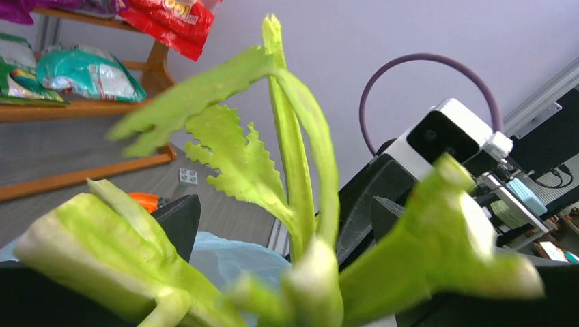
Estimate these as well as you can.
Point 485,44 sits 0.580 meters from the camera.
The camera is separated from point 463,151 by 0.204 meters.
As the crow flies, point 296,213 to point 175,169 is 0.659 meters.
